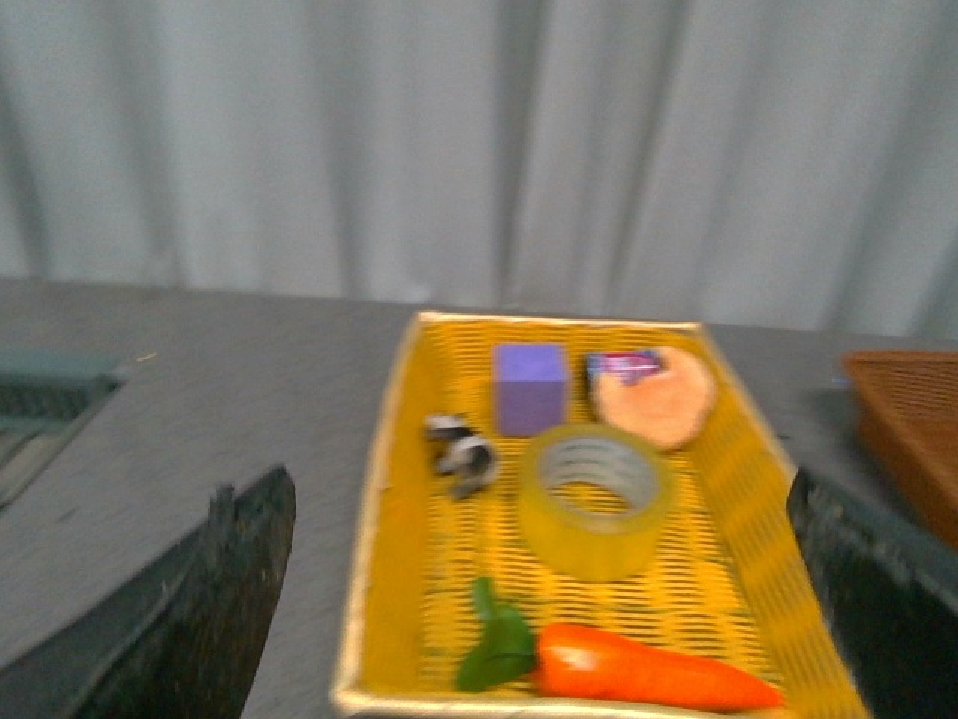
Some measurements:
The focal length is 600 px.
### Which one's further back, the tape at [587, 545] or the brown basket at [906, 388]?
The brown basket

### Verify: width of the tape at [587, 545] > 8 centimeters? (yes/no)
Yes

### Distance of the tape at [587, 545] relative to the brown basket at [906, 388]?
40.2 centimeters

